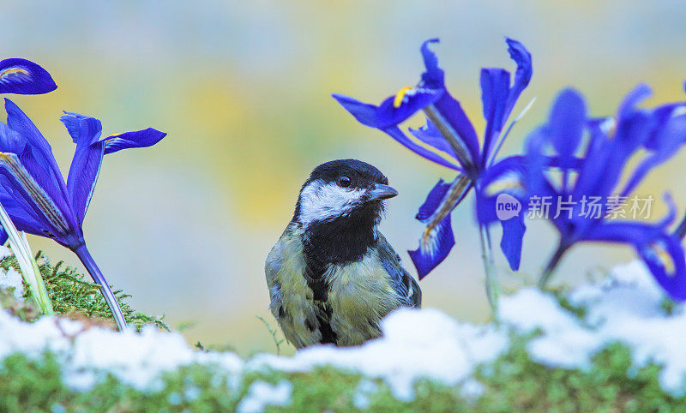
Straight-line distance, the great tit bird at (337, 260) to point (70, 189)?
Approximately 10.3 centimetres.

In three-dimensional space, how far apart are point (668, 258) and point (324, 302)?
Approximately 15.2 centimetres.

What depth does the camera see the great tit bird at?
Approximately 36.5 centimetres.

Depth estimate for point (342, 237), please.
Approximately 36.8 centimetres.

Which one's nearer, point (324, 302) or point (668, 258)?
Point (668, 258).

